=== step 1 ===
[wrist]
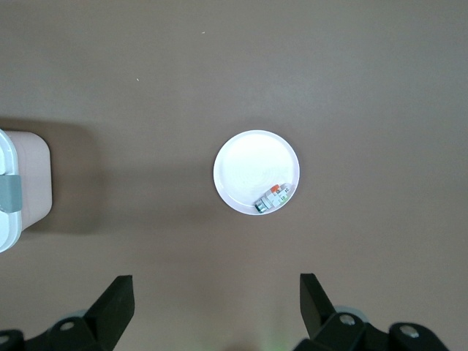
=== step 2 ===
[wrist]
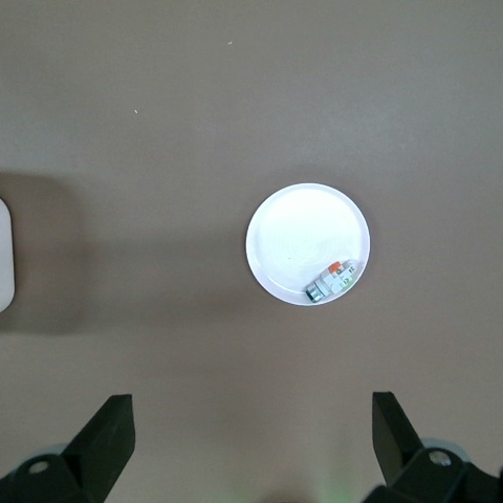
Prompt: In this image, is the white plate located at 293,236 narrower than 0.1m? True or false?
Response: False.

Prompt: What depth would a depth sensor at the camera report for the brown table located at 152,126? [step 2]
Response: 0.595m.

